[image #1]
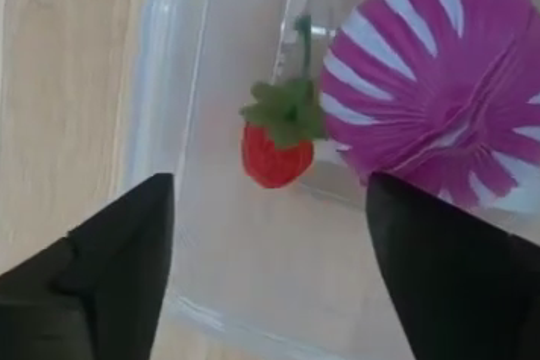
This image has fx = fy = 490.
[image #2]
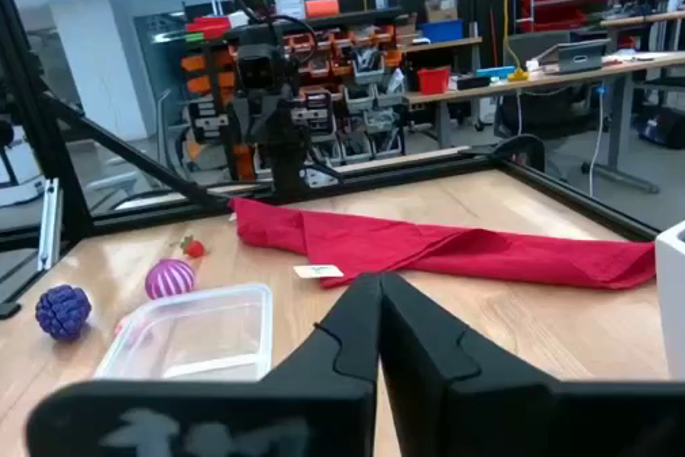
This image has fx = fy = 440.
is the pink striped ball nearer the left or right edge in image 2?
Left.
